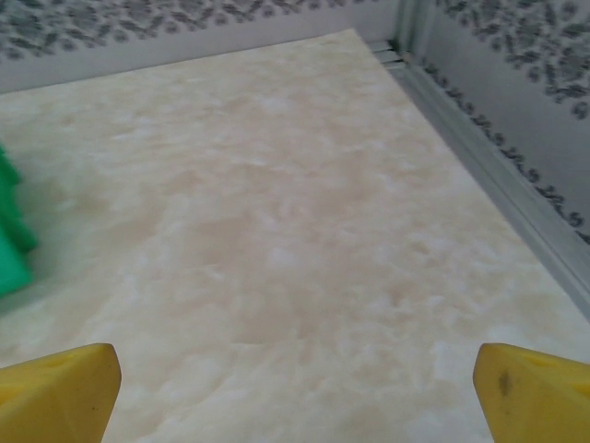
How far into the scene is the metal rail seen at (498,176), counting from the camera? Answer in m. Around 0.345 m.
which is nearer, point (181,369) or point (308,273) Point (181,369).
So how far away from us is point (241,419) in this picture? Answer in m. Around 0.214 m.
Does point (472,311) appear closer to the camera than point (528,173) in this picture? Yes.
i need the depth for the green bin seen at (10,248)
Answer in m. Around 0.242 m.
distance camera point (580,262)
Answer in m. Around 0.287 m.
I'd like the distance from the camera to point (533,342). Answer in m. Around 0.233 m.
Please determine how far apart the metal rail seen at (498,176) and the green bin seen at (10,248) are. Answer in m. Around 0.405 m.
